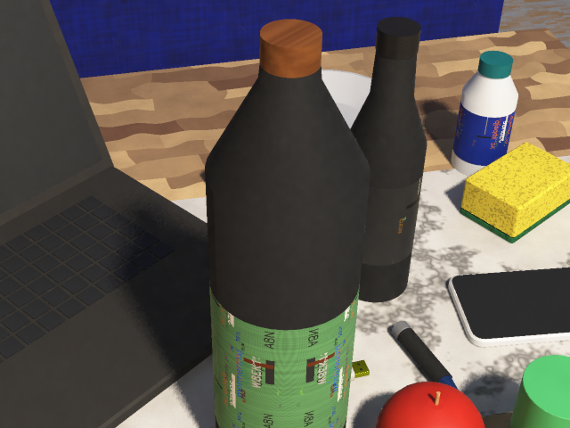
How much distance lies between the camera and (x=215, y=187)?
0.461 meters

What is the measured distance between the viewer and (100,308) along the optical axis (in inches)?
27.83

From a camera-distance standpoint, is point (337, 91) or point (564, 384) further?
point (337, 91)

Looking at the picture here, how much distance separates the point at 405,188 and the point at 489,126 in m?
0.207

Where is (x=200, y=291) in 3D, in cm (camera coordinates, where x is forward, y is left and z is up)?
(72.5, 6.8, -6.2)

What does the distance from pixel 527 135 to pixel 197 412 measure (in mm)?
488

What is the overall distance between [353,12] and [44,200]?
563 mm

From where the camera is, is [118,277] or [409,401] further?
[118,277]

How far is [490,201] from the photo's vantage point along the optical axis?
0.795 metres

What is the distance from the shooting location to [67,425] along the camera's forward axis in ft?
2.022

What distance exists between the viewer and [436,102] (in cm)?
98.8

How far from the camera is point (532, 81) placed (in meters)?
1.029

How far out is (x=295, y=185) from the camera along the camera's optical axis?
1.451ft

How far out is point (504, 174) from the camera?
81.2 cm

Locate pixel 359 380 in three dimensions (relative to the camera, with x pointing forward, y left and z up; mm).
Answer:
(670, -55, -123)

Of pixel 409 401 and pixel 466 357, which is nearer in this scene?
pixel 409 401

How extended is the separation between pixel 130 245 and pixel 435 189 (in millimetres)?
295
